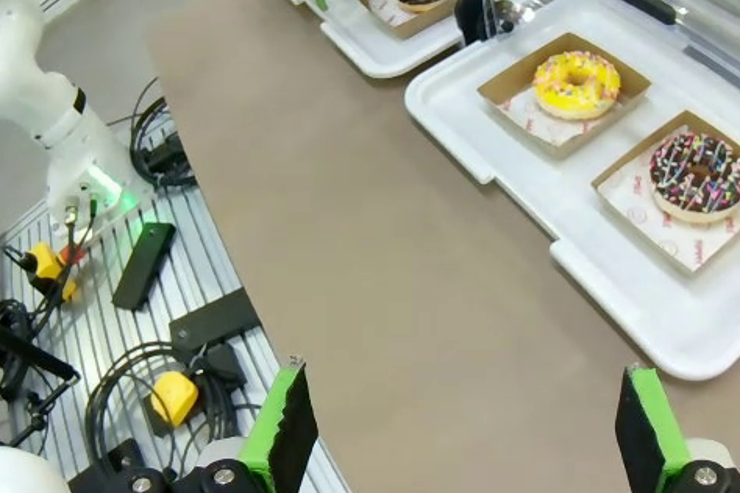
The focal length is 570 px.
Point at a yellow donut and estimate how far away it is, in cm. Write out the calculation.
Location: (578, 86)
Endpoints: (534, 85), (620, 85)
Size in pixels = 620 - 534 = 86 px
Real size ≈ 9.3 cm
Distance = focal length · real size / size in pixels = 570 · 9.3 / 86 = 61.6 cm
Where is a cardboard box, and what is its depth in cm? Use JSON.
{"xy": [684, 244], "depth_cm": 47.8}
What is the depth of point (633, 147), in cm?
51.2
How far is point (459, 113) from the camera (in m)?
0.63
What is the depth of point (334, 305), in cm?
53.0
